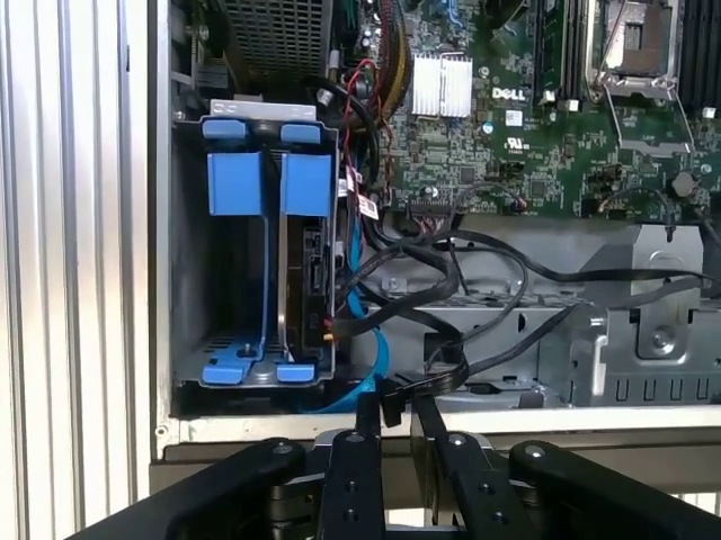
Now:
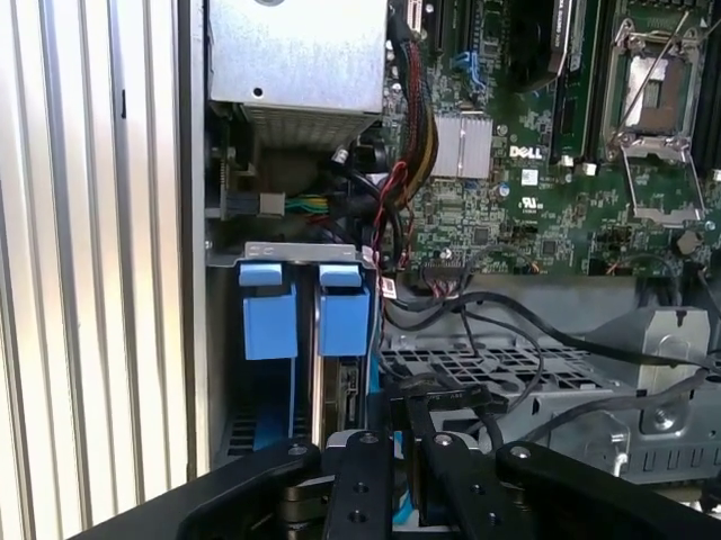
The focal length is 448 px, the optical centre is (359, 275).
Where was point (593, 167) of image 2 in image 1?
[575, 102]
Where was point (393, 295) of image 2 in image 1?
[375, 217]
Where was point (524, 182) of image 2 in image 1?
[508, 123]
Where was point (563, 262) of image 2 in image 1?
[554, 204]
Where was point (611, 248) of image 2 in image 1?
[602, 189]
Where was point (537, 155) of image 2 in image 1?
[521, 97]
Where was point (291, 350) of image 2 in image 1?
[254, 207]
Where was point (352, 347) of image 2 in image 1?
[314, 206]
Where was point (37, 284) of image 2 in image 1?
[41, 218]
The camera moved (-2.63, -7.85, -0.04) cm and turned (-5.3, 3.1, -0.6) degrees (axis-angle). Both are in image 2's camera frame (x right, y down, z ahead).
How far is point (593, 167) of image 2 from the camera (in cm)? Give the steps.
Match in image 1: (575, 102)
Lens distortion: small
Without the rotation = (575, 102) rotated by (5.3, -3.1, 0.6) degrees = (556, 60)
Shift in y = 60 - 167 = -107 px
Pixels from centre = 60 - 275 = -215 px
Depth = (focal length * move down - pixels from centre * move ahead) / shift = (448 * (-7.85) - (-215) * (-0.04)) / (-107) = (-3516.8 - 8.6) / (-107) = -3525.4 / (-107) = 32.9 cm
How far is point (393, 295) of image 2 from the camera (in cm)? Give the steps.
Match in image 1: (375, 217)
Lens distortion: small
Without the rotation = (375, 217) rotated by (5.3, -3.1, 0.6) degrees = (352, 174)
Shift in y = 174 - 295 = -121 px
Pixels from centre = 174 - 275 = -101 px
Depth = (focal length * move down - pixels from centre * move ahead) / shift = (448 * (-7.85) - (-101) * (-0.04)) / (-121) = (-3516.8 - 4.04) / (-121) = -3520.84 / (-121) = 29.1 cm
